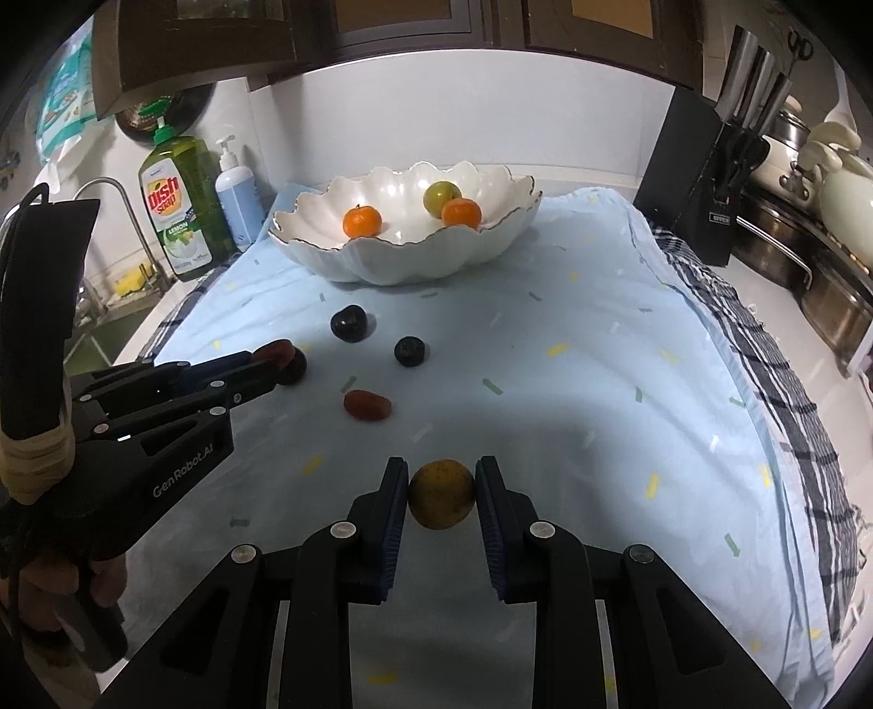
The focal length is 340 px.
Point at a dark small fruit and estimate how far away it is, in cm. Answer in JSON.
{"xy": [347, 323], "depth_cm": 24.3}
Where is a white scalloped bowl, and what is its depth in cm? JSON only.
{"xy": [413, 250], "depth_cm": 23.4}
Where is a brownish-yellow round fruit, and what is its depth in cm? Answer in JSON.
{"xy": [441, 488], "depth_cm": 11.1}
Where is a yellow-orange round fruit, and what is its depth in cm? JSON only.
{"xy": [362, 220], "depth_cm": 35.5}
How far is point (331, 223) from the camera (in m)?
0.384
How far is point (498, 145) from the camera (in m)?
0.405
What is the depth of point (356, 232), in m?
0.362
